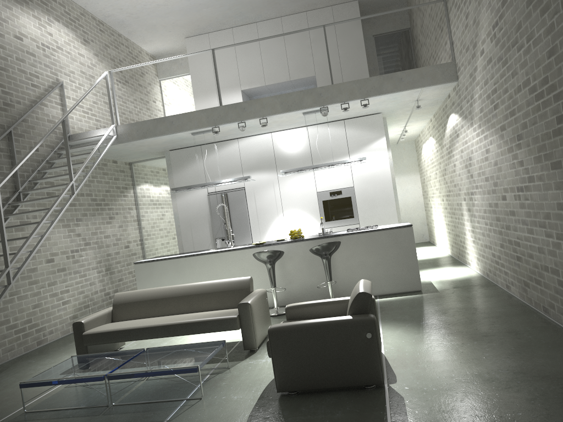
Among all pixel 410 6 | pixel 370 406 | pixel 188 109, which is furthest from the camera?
pixel 188 109

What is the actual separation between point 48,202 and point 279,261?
12.4ft

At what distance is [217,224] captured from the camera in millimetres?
9531

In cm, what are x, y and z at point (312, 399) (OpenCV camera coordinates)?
(23, 140, 360)

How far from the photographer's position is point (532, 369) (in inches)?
140

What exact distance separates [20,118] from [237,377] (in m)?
5.35

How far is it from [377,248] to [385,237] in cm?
20

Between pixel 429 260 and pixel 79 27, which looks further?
pixel 429 260

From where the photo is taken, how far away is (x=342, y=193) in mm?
9127

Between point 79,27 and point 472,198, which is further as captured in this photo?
point 79,27

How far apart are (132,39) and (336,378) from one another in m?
10.2

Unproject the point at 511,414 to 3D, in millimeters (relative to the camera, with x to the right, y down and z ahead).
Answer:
(1382, 1220, 2929)

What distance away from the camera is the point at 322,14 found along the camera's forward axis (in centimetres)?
1126

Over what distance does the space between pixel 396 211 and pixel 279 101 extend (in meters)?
3.00

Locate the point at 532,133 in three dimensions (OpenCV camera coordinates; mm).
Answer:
(2324, -720, 4515)

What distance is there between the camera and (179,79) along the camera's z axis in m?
12.8

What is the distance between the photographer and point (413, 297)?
6718 millimetres

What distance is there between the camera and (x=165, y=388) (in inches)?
171

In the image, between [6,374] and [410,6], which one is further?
[410,6]

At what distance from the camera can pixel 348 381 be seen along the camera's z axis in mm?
3647

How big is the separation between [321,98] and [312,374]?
5.00 m

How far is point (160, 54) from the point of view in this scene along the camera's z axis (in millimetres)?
12686

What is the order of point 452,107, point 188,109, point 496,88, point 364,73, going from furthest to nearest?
point 188,109
point 364,73
point 452,107
point 496,88
